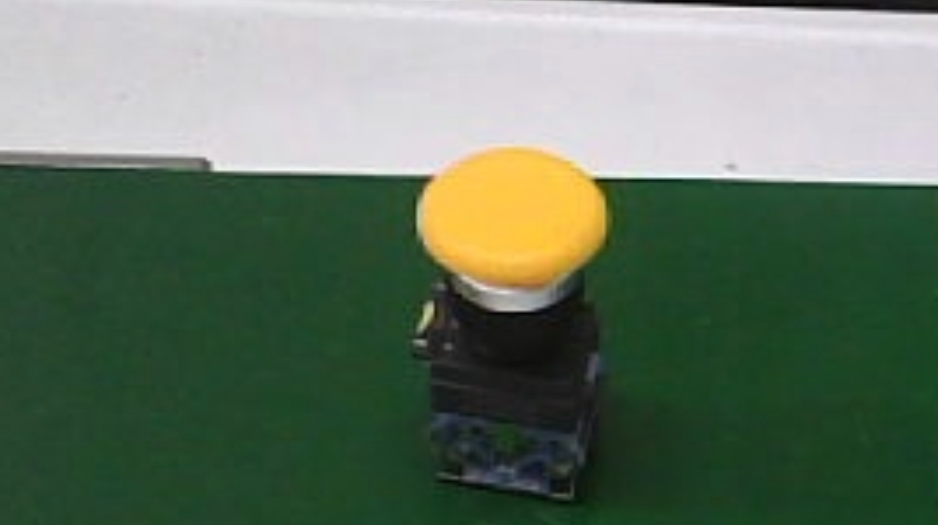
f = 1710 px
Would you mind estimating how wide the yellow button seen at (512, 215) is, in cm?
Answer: Something like 3.7 cm.
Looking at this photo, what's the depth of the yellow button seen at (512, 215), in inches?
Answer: Roughly 13.2 in.
